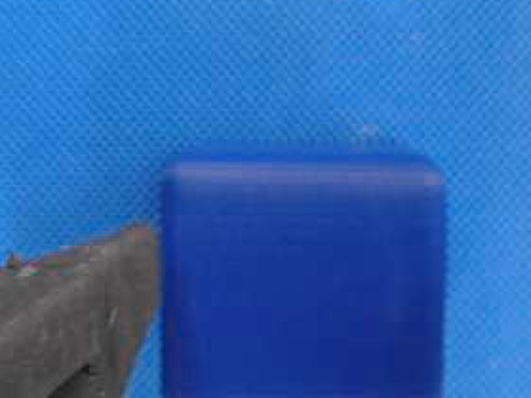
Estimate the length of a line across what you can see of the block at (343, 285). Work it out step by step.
Actual size: about 3.9 cm
Edge pixels: (162, 285), (446, 285)
Size in the image = 446 - 162 = 284 px
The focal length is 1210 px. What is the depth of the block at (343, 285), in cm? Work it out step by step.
Depth = focal length * actual size / size in the image = 1210 * 3.9 / 284 = 16.6 cm
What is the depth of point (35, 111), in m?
0.20
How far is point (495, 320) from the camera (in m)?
0.21
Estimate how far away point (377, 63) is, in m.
0.20
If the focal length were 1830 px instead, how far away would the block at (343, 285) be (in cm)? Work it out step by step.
Depth = focal length * actual size / size in the image = 1830 * 3.9 / 284 = 25.1 cm
